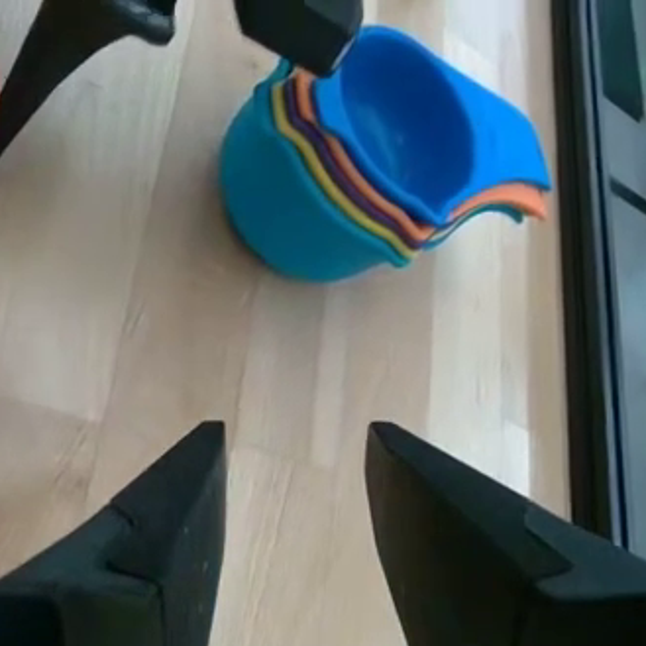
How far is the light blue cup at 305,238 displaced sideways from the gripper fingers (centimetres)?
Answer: Right by 1.2 cm.
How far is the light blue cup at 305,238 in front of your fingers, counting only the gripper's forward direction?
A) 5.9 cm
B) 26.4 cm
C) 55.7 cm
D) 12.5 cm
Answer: D
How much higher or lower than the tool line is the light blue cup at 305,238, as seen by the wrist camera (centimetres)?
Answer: Up by 1.5 cm.
